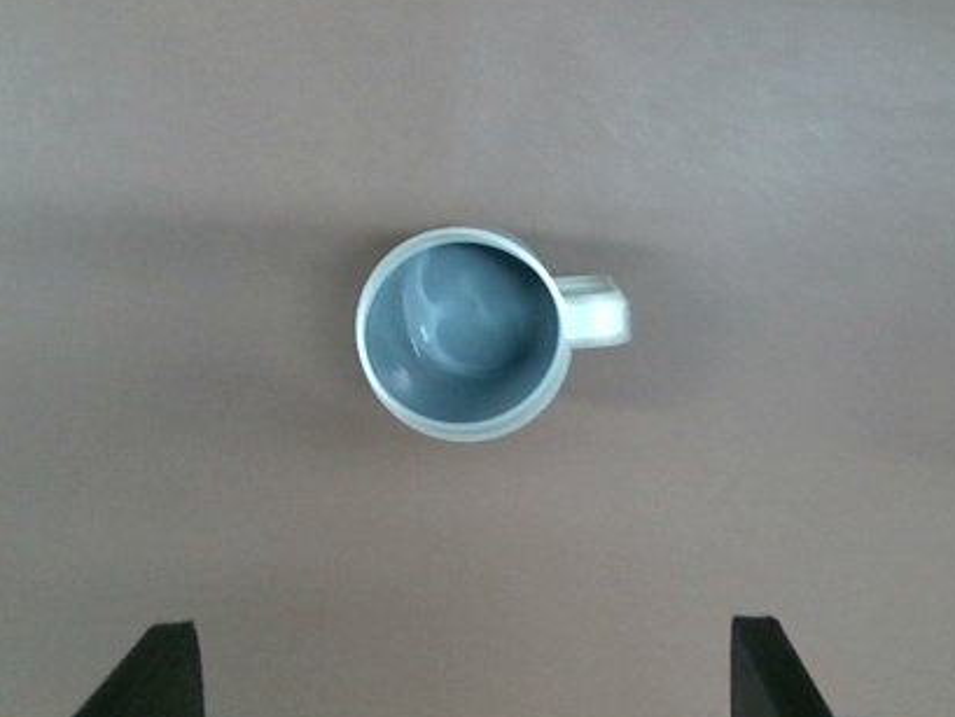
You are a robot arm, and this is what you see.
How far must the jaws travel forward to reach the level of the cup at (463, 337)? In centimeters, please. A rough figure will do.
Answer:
28 cm
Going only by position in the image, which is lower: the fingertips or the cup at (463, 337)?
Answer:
the fingertips
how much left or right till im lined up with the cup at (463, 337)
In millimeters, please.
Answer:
left: 17 mm
